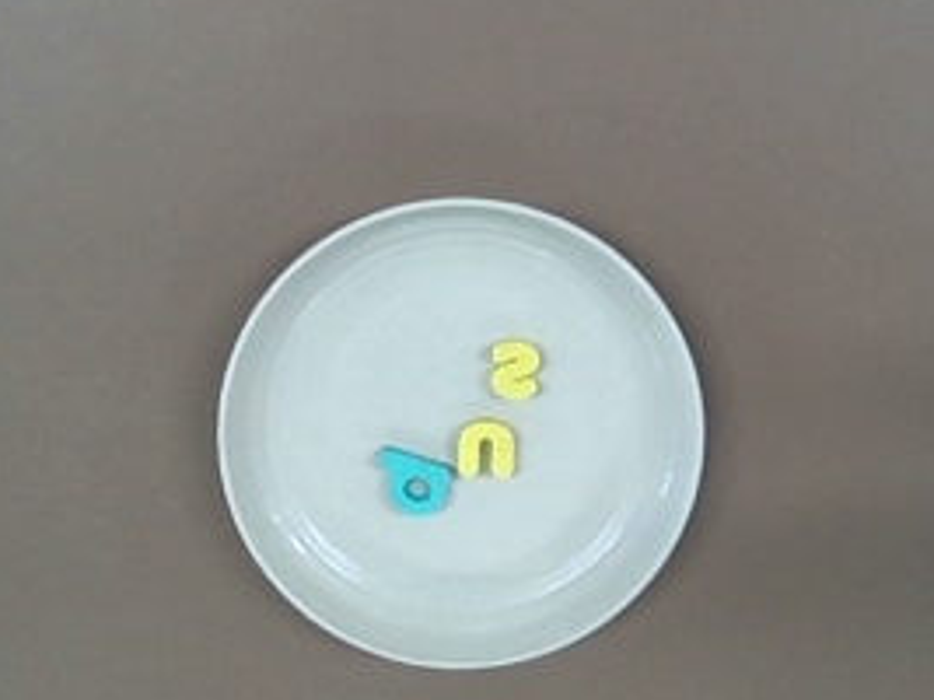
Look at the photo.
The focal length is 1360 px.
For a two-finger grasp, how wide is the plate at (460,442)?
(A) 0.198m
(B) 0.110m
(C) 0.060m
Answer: (A)
